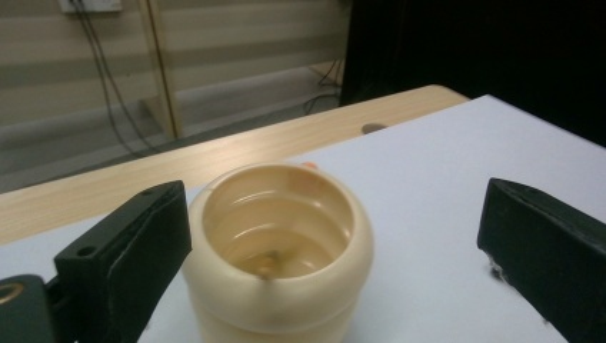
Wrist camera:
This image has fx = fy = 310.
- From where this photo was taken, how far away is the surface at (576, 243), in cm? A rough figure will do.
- 6 centimetres
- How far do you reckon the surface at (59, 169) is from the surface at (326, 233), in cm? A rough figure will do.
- 144 centimetres
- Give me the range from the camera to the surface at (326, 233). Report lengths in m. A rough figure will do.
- 0.21 metres
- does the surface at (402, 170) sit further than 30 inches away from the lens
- nope
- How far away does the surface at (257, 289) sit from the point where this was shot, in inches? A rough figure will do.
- 5 inches
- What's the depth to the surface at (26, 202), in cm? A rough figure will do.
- 30 centimetres
